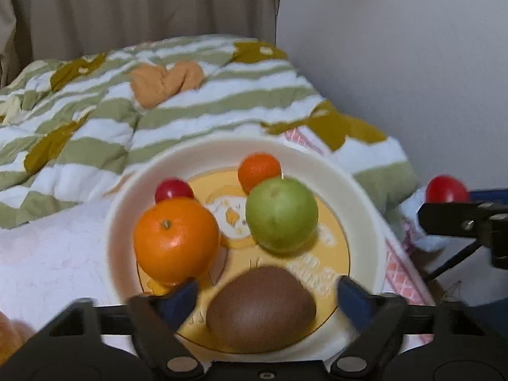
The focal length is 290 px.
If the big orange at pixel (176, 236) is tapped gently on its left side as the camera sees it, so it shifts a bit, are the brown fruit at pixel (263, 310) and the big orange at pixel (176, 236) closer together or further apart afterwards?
Closer together
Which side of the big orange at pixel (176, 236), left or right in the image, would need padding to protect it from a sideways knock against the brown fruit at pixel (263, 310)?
Right
